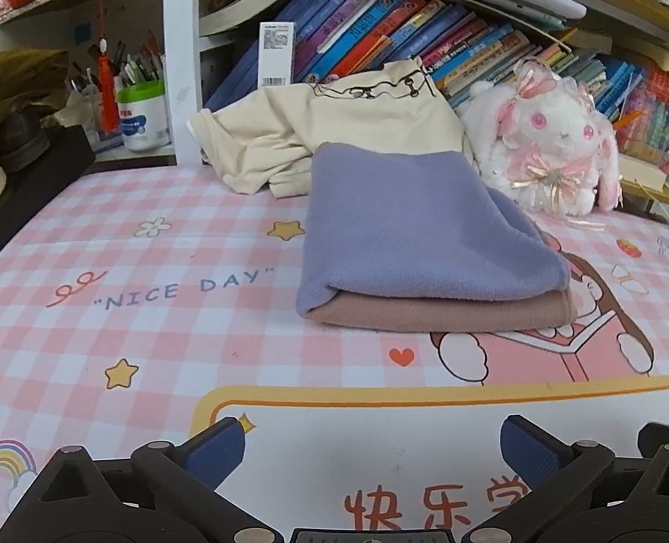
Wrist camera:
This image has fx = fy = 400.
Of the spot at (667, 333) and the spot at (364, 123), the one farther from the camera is the spot at (364, 123).
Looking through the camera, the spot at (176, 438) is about 0.202 meters away.
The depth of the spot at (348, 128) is 0.454 meters.
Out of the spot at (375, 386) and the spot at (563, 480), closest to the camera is the spot at (563, 480).
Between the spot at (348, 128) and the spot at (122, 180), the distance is 0.305 meters.
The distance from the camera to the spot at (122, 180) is 0.484 meters.
